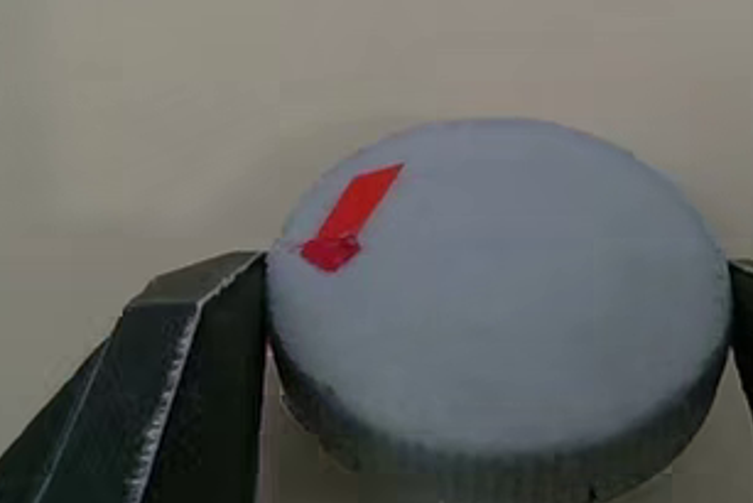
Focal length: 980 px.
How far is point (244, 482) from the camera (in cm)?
8.4
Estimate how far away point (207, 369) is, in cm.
7.5
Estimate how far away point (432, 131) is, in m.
0.11
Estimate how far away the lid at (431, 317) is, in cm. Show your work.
Actual span ≈ 4.3 cm
Opposite edges: (271, 317), (729, 317)
Apparent span = 729 − 271 = 458 px
Distance = focal length × actual span ÷ apparent span = 980 × 4.3 ÷ 458 = 9.2 cm
